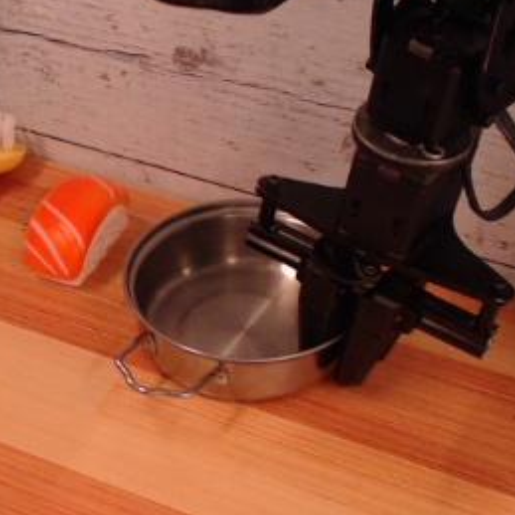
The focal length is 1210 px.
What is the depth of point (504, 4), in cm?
35.0
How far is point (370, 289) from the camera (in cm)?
44.8
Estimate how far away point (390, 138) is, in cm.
40.0
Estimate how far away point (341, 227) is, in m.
0.43
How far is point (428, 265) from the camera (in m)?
0.43
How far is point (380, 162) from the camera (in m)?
0.40
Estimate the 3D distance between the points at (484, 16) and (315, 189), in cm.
10.9
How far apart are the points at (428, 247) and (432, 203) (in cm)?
2.1
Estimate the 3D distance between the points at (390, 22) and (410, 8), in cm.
1.2
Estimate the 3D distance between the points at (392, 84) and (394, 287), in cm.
8.4
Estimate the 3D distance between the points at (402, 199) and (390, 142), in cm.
2.2
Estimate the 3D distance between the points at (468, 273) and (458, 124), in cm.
5.7
